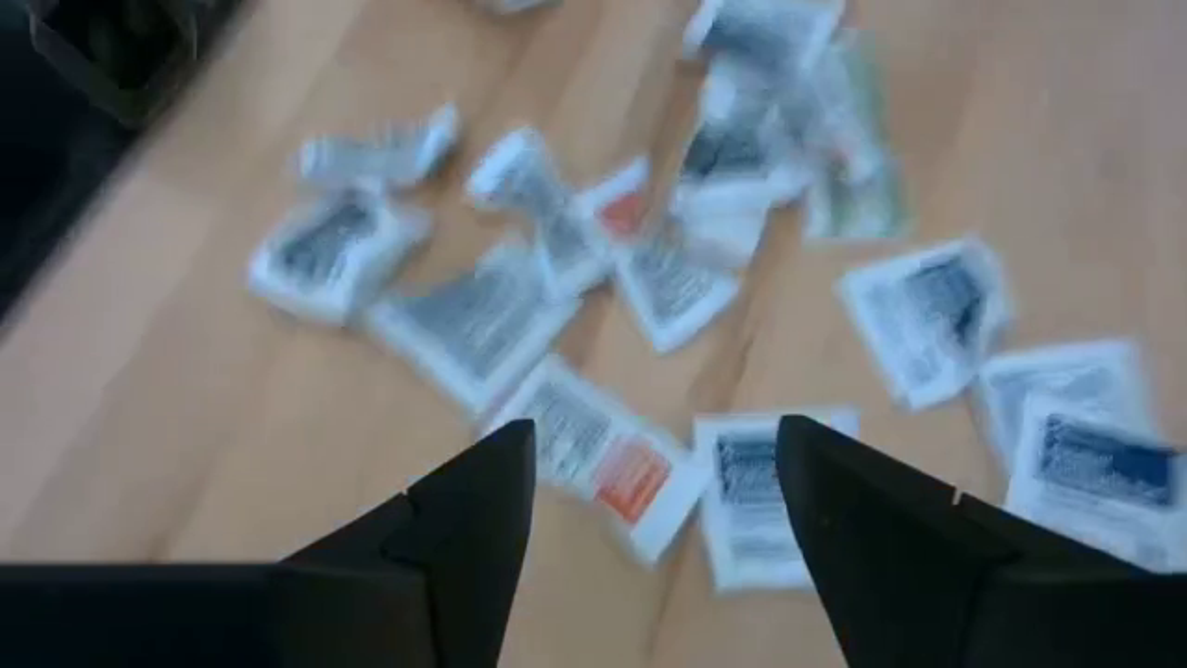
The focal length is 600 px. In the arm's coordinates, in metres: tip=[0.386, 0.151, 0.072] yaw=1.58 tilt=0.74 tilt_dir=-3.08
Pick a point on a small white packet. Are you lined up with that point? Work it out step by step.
Small white packet: pixel (323, 262)
Spot straight below the gripper: (643, 489)
Gap right in the picture ~ -0.102 m
Gap up in the picture ~ 0.071 m
Picture right, in the arm's axes = (cos(yaw), sin(yaw)) = (cos(1.58), sin(1.58)) = (-0.009, 1.000)
Picture up, in the arm's axes = (-sin(yaw), cos(yaw)) = (-1.000, -0.009)
Move = gap right * picture right + gap up * picture up = -0.102 * (-0.009, 1.000) + 0.071 * (-1.000, -0.009) = (-0.070, -0.103) m
Goal = tip + move = (0.386, 0.151) + (-0.070, -0.103) = (0.316, 0.048) m
Length of the move = sqrt((-0.070)**2 + (-0.103)**2) = 0.125 m
Lined up (within 0.02 m)? 0.125 >= 0.02, so no
